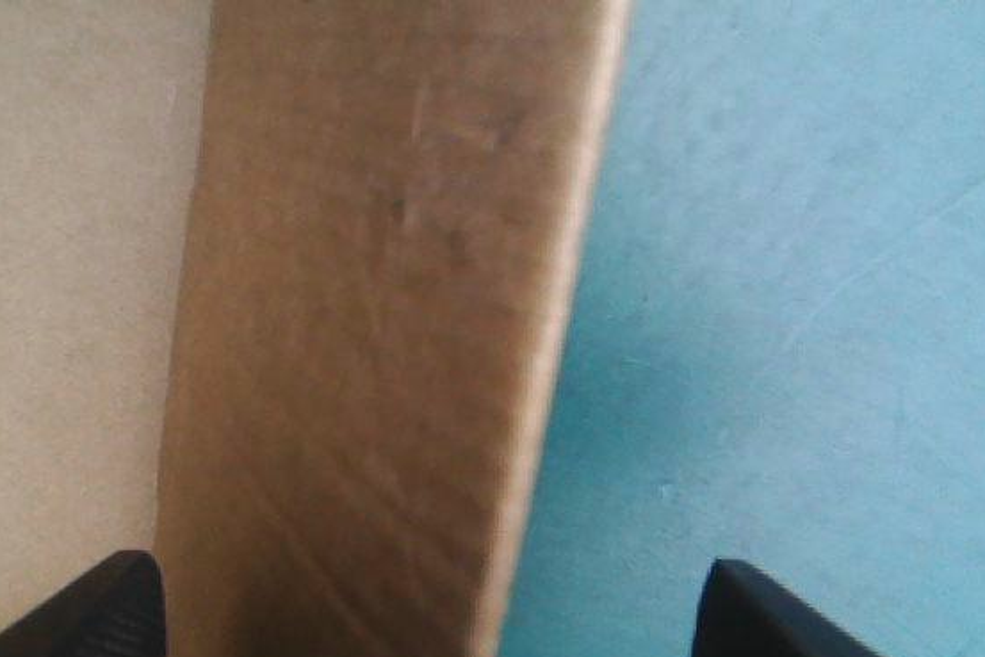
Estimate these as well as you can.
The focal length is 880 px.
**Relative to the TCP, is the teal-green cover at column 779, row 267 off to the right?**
Yes

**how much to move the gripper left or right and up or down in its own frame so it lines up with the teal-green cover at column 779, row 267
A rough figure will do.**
7 cm right and 3 cm up

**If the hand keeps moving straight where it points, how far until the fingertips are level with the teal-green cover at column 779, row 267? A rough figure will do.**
7 cm

